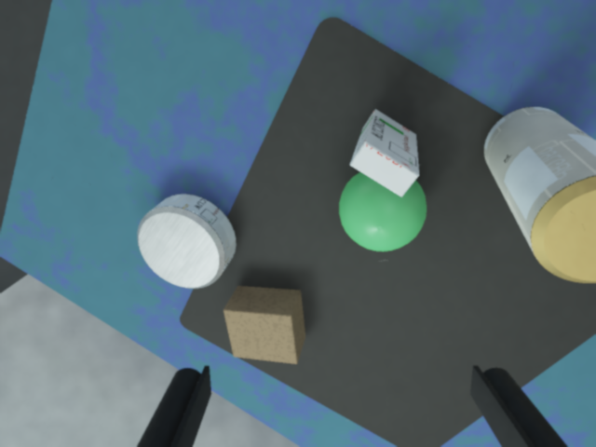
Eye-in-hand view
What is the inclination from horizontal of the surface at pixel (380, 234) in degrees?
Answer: approximately 9°
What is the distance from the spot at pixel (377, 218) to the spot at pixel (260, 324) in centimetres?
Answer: approximately 16.5 cm
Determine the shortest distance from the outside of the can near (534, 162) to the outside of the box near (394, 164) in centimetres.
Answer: approximately 4.7 cm
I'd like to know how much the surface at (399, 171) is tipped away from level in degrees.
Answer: approximately 1°
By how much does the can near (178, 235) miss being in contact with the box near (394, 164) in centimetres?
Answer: approximately 14.5 cm
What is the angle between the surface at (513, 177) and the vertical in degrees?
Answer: approximately 0°
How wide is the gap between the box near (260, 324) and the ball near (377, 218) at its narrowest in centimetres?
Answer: approximately 9.8 cm
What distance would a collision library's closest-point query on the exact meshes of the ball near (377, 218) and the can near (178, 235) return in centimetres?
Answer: approximately 10.8 cm
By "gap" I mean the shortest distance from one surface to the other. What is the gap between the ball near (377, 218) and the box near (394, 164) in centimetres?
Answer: approximately 0.4 cm
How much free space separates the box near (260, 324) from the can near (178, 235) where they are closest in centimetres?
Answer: approximately 2.5 cm
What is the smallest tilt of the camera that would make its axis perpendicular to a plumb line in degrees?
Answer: approximately 59°
